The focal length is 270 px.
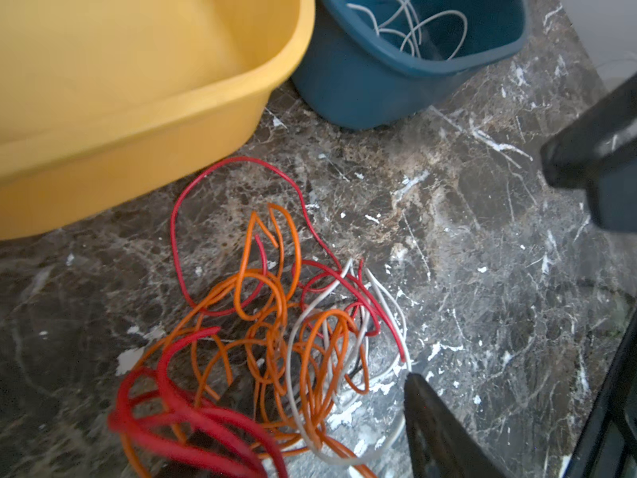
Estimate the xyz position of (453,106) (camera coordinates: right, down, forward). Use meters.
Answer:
(0.115, -0.106, 0.224)

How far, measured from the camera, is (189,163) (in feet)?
0.369

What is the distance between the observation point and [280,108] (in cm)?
16.0

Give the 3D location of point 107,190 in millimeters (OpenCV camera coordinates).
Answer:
(-73, -16, 95)

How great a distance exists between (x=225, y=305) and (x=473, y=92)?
0.877ft

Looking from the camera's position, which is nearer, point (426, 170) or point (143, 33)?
point (143, 33)

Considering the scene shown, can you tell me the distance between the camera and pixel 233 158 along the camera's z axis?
0.142 m

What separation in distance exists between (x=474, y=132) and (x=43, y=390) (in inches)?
11.78

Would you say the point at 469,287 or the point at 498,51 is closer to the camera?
the point at 498,51

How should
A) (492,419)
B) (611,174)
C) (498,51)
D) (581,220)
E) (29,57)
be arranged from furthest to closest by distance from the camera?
1. (581,220)
2. (492,419)
3. (498,51)
4. (29,57)
5. (611,174)

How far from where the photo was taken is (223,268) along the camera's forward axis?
0.130m

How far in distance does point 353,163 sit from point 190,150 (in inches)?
3.93

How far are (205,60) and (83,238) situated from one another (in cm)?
10.1

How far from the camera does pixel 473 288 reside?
188 mm

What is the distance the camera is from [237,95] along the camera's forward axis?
0.257 feet

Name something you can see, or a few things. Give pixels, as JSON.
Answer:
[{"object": "white cable", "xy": [416, 29]}]

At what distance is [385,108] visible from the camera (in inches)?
5.79

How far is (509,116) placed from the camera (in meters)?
0.254
